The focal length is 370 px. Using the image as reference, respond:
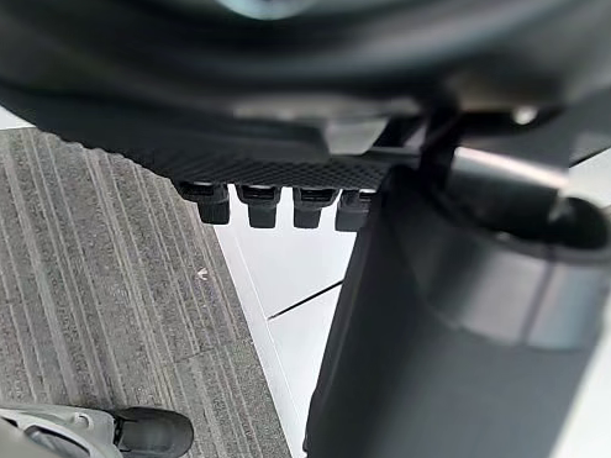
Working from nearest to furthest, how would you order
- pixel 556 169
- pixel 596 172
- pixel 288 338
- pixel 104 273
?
pixel 556 169 → pixel 596 172 → pixel 288 338 → pixel 104 273

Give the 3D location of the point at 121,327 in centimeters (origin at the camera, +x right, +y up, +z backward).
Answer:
(-28.4, -15.2, -54.5)

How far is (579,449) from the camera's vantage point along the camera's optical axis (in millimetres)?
185

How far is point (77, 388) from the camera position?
496 millimetres

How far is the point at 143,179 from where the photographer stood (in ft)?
2.094

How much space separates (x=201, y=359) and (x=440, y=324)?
23.55 inches

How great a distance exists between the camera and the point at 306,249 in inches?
15.27

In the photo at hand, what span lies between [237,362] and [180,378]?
0.305ft

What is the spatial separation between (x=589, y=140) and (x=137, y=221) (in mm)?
642

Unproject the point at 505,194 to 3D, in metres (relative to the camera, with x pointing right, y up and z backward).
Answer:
(0.024, 0.004, -0.045)

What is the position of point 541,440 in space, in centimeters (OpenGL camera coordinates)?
(2.7, -2.5, -4.2)

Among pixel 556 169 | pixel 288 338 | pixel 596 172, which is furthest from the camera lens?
pixel 288 338

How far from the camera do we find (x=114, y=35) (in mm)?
47

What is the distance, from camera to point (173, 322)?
0.577 meters

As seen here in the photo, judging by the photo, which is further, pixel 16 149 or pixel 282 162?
pixel 16 149

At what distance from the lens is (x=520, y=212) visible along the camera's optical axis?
1.82 inches

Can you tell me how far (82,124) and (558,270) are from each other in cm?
6.7

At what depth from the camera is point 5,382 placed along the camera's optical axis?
0.467 meters

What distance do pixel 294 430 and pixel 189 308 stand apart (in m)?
0.257

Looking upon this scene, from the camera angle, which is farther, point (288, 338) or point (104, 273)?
point (104, 273)

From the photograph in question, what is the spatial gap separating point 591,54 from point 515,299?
0.033m

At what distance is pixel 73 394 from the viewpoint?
491 millimetres

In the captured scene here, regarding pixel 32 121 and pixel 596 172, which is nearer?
pixel 32 121
